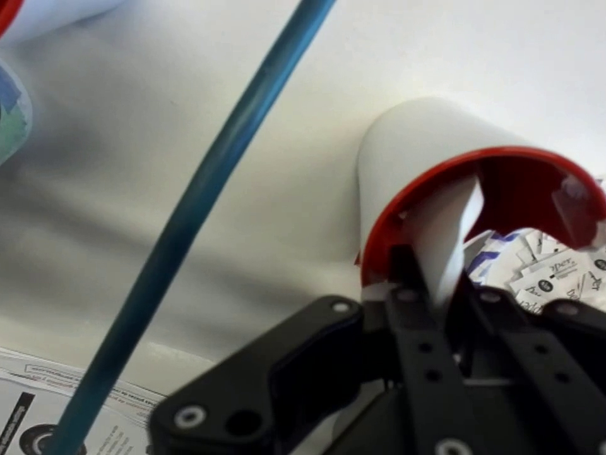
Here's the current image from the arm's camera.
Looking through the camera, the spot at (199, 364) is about 32.4 cm away.
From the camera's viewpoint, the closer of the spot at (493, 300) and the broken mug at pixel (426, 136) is the spot at (493, 300).
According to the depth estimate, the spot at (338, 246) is 27.9 cm from the camera.
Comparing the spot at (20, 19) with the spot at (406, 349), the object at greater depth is the spot at (20, 19).
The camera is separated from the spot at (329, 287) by 29.3 cm.
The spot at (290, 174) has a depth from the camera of 25.8 cm.
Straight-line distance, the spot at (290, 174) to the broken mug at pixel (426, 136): 9.9 cm.
